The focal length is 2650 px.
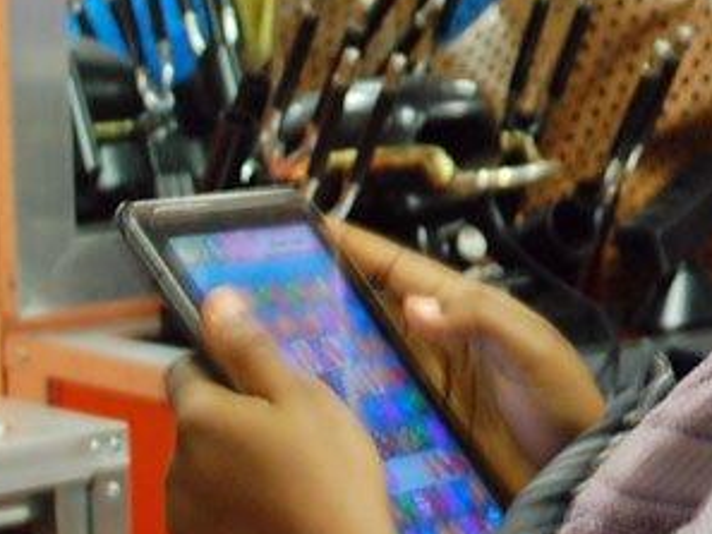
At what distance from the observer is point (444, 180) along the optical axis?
250 centimetres

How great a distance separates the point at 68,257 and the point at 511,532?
143 centimetres

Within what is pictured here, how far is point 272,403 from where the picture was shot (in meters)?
1.20

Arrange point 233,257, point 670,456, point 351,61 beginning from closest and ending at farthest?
point 670,456
point 233,257
point 351,61

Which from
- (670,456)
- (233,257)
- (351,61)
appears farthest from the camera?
(351,61)

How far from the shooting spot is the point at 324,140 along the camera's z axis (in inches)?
96.0

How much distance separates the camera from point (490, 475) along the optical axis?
1.44 meters

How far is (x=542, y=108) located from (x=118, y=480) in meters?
0.81

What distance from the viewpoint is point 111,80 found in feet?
8.37

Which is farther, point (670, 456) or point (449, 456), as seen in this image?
point (449, 456)

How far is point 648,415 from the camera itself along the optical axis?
108 centimetres

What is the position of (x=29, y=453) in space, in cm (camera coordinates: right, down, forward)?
(-24, 14, 198)

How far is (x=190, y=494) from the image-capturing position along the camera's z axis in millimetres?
1213

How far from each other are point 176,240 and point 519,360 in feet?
0.69

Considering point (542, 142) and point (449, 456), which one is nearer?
point (449, 456)

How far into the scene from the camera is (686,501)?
1.02m

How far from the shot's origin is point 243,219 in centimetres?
145

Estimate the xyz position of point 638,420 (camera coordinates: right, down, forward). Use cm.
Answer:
(13, 7, 122)

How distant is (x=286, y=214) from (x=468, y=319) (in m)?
0.12

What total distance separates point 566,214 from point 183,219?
122 cm

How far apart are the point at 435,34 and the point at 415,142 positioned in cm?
18

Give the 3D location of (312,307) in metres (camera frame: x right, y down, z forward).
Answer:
(-0.02, 0.02, 1.45)
